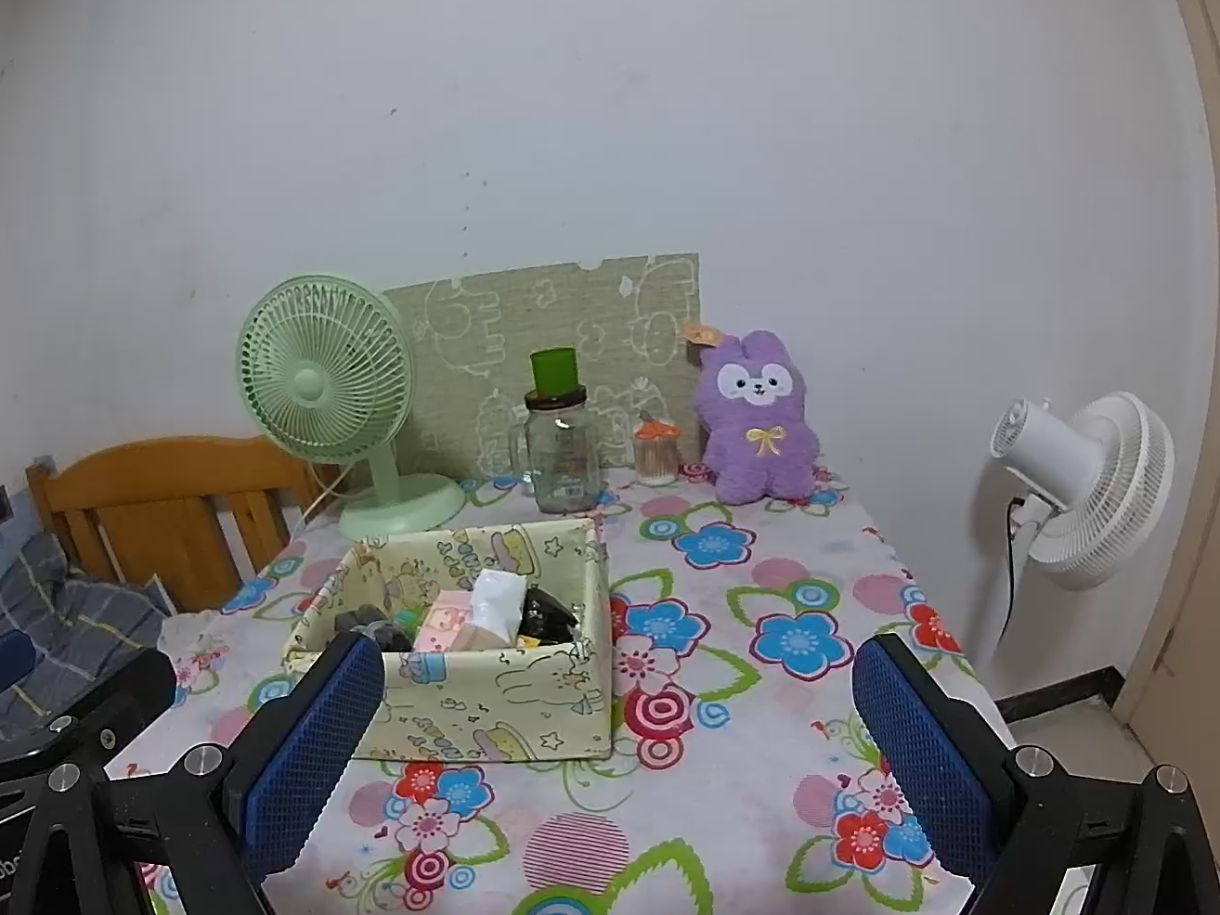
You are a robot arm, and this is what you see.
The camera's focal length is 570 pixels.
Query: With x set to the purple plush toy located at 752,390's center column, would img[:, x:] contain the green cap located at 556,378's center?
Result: no
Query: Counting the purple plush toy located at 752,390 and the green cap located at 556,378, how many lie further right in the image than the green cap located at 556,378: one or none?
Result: one
